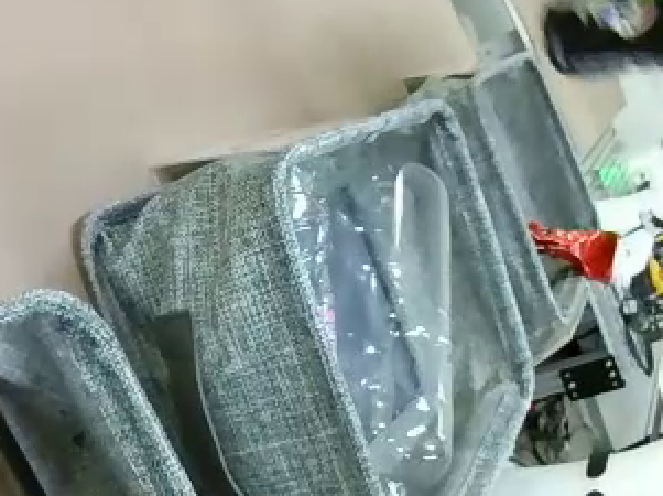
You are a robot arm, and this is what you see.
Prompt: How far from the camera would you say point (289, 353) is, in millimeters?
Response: 311 millimeters.

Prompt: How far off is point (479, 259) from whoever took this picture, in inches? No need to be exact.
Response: 22 inches.

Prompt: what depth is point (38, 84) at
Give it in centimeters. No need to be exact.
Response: 37 centimeters.

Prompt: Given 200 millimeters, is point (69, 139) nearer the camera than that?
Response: Nope.

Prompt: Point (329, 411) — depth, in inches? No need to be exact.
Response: 12 inches.

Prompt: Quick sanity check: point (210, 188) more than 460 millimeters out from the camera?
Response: Nope.

